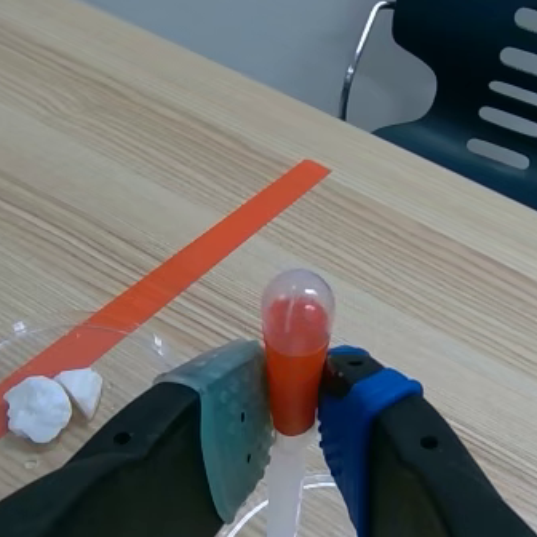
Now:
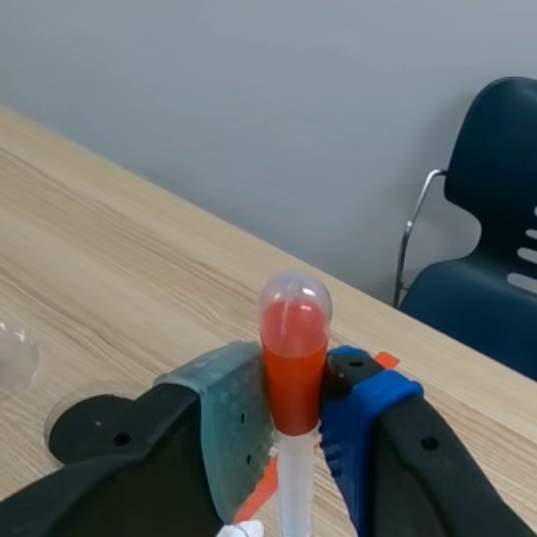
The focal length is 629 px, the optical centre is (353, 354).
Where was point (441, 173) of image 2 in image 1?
[389, 5]
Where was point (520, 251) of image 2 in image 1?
[481, 111]
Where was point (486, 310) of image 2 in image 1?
hidden
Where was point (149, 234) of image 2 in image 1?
out of view
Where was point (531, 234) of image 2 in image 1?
[495, 87]
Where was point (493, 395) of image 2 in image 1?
[462, 217]
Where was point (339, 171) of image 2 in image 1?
[266, 13]
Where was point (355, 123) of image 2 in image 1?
out of view
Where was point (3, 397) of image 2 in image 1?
out of view
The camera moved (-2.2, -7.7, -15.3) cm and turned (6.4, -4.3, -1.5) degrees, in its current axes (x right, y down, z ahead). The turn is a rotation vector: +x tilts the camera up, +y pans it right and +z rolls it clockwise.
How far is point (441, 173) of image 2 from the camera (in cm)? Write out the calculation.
Match in image 1: (389, 5)
Lens distortion: small
Corrected for the turn = (389, 5) rotated by (-6.4, 4.3, 1.5) degrees = (441, 91)
Disparity in y = 91 - 173 = -82 px
Pixels from centre = 91 - 354 = -263 px
Depth = (focal length * move down - pixels from centre * move ahead) / disparity = (629 * (-7.7) - (-263) * (-15.3)) / (-82) = (-4843.3 - 4023.9) / (-82) = -8867.2 / (-82) = 108.1 cm
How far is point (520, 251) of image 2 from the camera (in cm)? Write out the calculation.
Match in image 1: (481, 111)
Lens distortion: small
Corrected for the turn = (481, 111) rotated by (-6.4, 4.3, 1.5) degrees = (531, 189)
Disparity in y = 189 - 251 = -62 px
Pixels from centre = 189 - 354 = -165 px
Depth = (focal length * move down - pixels from centre * move ahead) / disparity = (629 * (-7.7) - (-165) * (-15.3)) / (-62) = (-4843.3 - 2524.5) / (-62) = -7367.8 / (-62) = 118.8 cm
